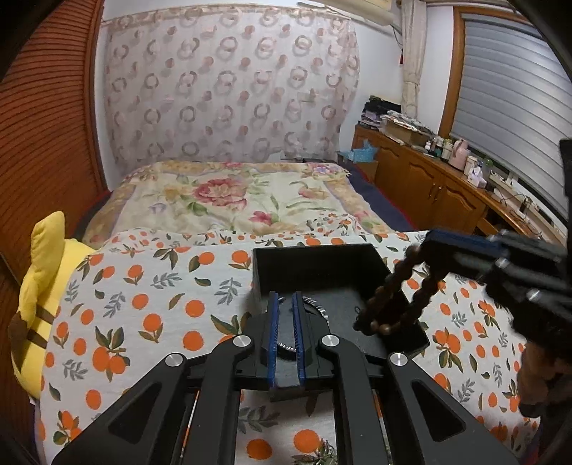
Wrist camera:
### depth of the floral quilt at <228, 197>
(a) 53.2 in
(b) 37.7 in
b

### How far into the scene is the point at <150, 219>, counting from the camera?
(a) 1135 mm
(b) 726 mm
b

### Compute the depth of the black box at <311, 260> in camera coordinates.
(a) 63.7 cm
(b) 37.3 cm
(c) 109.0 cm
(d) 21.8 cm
d

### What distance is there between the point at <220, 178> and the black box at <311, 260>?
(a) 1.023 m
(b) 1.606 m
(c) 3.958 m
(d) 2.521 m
a

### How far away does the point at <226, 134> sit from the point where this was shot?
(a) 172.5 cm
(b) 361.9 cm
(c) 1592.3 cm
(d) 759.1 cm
a

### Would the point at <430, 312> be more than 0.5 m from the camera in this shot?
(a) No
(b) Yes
a

